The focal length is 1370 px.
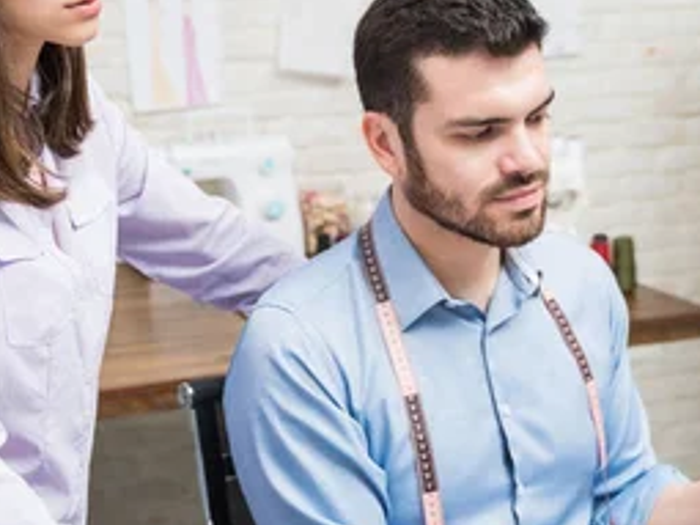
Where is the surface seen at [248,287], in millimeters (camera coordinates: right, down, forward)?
(-130, 32, 1745)

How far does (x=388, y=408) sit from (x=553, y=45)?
229 cm

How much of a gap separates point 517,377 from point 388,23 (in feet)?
1.43

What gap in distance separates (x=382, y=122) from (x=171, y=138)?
5.99ft

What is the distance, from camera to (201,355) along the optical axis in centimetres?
245

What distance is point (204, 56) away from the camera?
3305mm

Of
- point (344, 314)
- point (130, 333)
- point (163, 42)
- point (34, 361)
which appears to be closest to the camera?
point (34, 361)

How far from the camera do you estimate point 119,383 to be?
2285 millimetres

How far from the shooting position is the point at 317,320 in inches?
60.0

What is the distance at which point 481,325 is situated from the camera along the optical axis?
5.25 ft

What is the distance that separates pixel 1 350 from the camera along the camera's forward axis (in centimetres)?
128

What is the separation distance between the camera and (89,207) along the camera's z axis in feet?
4.72

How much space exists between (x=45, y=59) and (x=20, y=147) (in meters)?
0.18

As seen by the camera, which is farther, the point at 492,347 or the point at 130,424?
the point at 130,424

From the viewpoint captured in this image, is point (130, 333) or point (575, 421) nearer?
point (575, 421)

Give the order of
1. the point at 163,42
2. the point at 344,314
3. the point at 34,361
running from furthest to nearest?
the point at 163,42, the point at 344,314, the point at 34,361

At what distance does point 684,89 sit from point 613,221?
1.36ft

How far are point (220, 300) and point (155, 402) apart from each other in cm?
58

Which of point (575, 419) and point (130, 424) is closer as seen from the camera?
point (575, 419)

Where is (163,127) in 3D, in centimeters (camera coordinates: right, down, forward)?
(-46, -33, 333)

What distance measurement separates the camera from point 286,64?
3.38m

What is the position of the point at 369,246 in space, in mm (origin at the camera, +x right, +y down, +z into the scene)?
(22, -19, 1608)

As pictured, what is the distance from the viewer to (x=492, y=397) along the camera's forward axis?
5.18 ft
